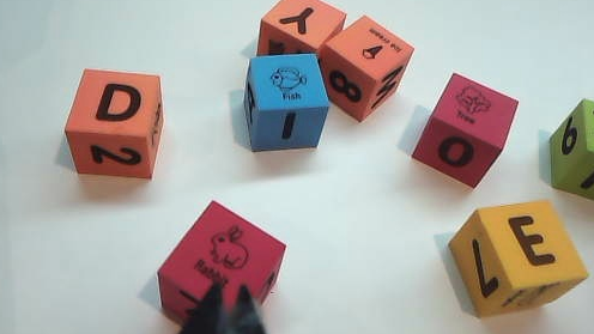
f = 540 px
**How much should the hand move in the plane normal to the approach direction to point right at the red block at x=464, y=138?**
13.3cm right and 13.3cm down

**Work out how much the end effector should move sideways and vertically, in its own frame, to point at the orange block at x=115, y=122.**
9.7cm left and 10.5cm down

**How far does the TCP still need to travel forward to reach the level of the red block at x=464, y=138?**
24.9cm

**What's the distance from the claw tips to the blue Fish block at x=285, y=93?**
28.1cm

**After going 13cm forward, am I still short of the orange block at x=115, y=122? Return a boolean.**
True

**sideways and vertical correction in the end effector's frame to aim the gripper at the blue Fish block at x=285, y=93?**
1.0cm right and 10.5cm down

